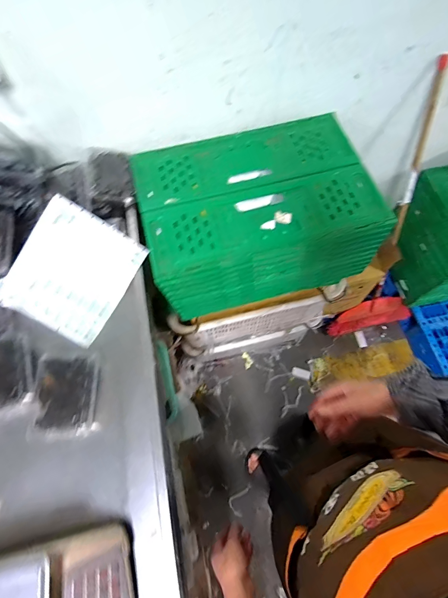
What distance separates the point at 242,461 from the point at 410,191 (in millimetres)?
1229

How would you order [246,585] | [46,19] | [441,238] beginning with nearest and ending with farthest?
[246,585], [46,19], [441,238]

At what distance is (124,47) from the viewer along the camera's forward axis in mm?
681

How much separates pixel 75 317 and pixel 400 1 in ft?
3.283

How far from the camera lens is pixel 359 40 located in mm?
720

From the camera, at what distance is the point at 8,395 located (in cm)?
64.6

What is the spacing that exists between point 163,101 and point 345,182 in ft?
1.674

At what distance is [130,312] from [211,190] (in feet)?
1.223

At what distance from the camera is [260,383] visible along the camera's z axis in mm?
1528

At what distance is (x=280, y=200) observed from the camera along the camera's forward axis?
31.68 inches

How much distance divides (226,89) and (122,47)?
253 millimetres

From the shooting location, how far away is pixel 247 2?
2.120 feet

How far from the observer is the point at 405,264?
1376mm

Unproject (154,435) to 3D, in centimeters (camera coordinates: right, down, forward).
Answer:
(-14.0, 27.5, 63.4)

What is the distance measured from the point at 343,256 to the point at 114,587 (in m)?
0.873

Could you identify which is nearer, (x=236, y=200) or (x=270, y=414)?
(x=236, y=200)

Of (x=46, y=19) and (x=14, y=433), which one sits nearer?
(x=46, y=19)

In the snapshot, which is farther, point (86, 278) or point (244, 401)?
point (244, 401)

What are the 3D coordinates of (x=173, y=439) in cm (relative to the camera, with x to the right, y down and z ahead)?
(-15.3, 42.3, 94.9)

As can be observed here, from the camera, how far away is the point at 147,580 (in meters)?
0.562

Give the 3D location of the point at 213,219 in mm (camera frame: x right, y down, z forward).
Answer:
(-25, -197, 778)

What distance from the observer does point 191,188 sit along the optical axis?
0.816 meters

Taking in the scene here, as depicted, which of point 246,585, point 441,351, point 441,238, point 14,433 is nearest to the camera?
point 246,585
